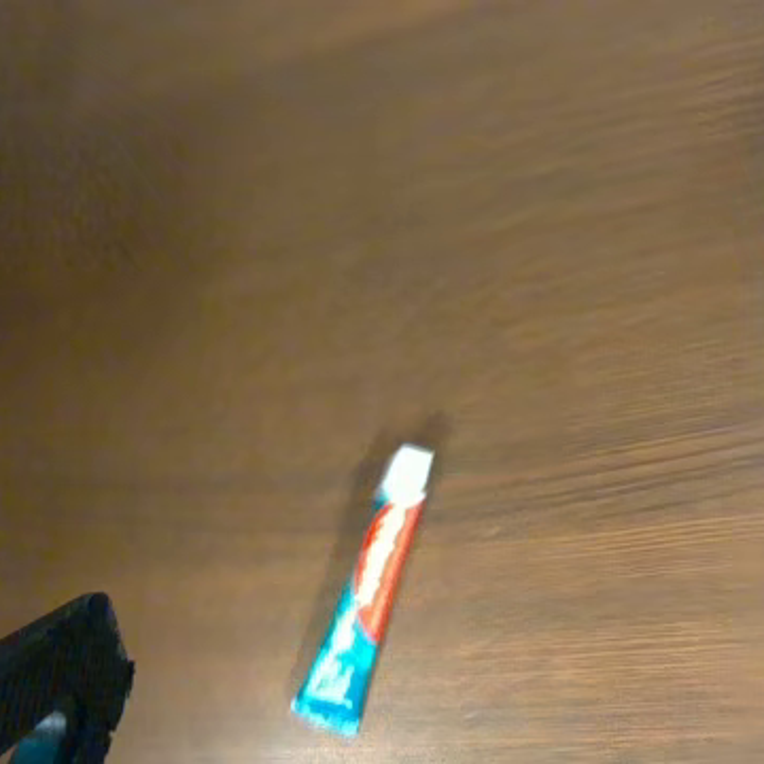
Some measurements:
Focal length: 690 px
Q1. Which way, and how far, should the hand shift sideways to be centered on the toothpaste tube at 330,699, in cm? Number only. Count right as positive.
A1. -6.4

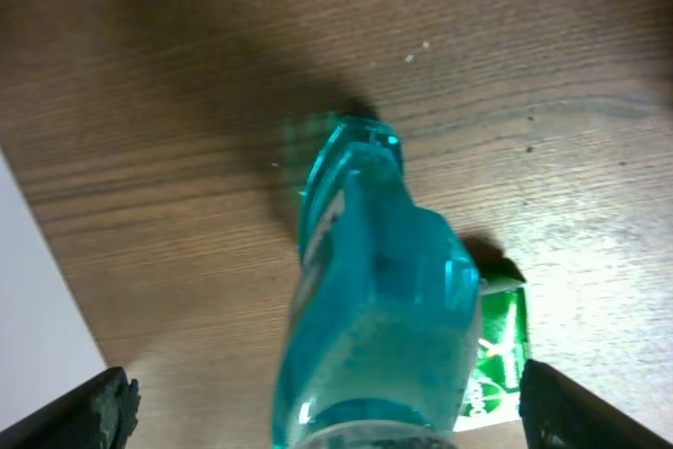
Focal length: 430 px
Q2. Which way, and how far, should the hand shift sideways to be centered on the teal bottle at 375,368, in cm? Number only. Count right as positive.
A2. 1.1

